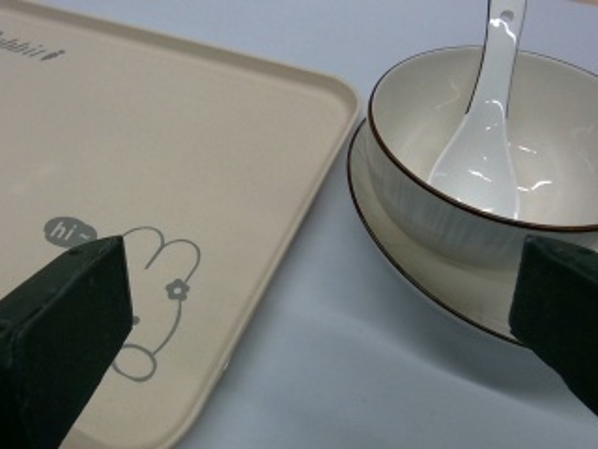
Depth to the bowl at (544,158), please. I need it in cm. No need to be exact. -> 20cm
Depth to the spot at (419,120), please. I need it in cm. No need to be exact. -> 21cm
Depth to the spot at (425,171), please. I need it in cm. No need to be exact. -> 21cm
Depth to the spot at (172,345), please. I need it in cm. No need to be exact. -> 18cm
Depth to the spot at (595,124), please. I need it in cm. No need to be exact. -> 19cm
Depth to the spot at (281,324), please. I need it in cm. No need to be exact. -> 18cm
